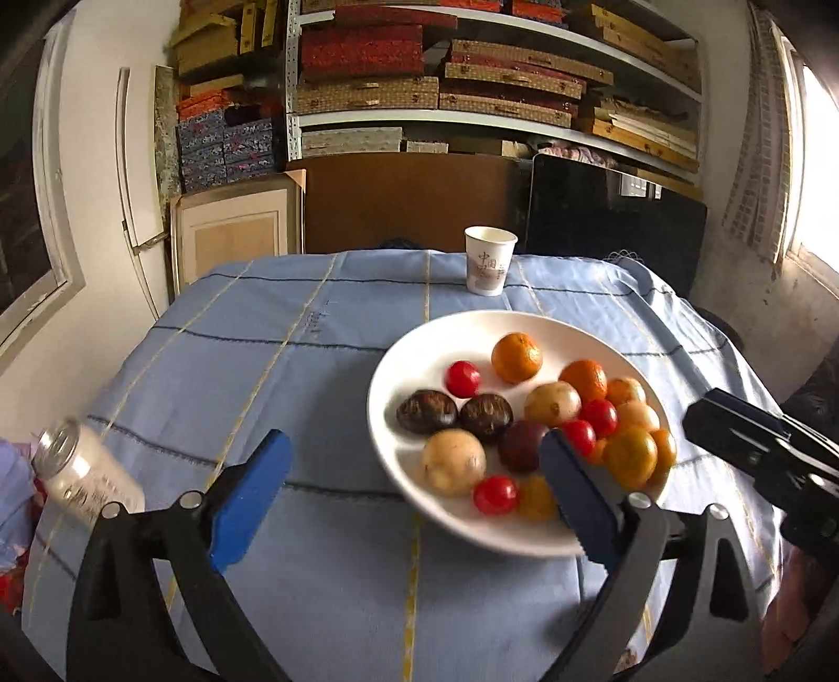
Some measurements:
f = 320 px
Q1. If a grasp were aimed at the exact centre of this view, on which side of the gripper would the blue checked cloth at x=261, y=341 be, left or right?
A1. left

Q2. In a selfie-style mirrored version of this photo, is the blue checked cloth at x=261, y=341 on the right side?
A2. yes

